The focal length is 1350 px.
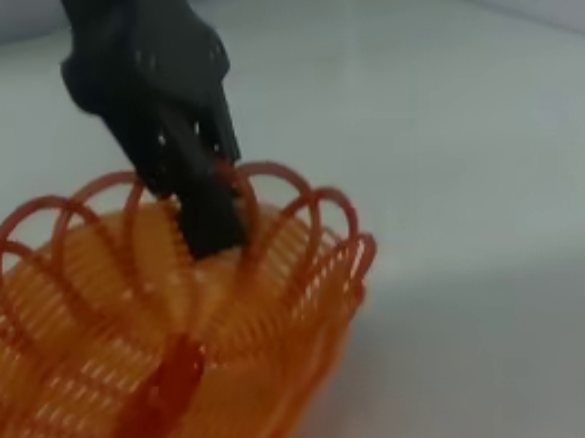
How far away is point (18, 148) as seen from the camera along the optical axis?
2.213 ft

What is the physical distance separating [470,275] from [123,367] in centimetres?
14.7

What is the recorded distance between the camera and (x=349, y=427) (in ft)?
1.334

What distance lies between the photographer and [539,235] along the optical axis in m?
0.522

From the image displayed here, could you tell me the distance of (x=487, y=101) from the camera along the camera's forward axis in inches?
26.60

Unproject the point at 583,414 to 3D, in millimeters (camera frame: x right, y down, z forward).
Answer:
(85, 57, 404)

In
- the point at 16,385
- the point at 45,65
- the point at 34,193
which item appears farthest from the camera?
the point at 45,65

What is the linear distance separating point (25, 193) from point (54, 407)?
24.1 centimetres

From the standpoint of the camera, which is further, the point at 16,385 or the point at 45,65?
the point at 45,65

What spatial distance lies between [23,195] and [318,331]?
0.846ft

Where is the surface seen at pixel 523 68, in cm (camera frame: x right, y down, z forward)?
(12.3, -8.0, 72.2)

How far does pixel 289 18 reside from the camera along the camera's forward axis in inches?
34.03

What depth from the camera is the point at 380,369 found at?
43.8 cm

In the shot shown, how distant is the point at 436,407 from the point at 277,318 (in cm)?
5.5

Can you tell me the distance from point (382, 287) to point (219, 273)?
9.4 centimetres

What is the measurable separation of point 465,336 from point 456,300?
1.06 inches

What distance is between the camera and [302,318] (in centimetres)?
40.6

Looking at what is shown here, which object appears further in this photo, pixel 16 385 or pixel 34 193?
pixel 34 193

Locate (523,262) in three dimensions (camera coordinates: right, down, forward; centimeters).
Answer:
(8.5, 1.6, 50.2)

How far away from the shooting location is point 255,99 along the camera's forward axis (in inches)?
28.11

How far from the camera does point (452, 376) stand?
0.429m

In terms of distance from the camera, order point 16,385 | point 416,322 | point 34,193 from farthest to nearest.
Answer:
point 34,193 → point 416,322 → point 16,385

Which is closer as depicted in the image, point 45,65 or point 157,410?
point 157,410
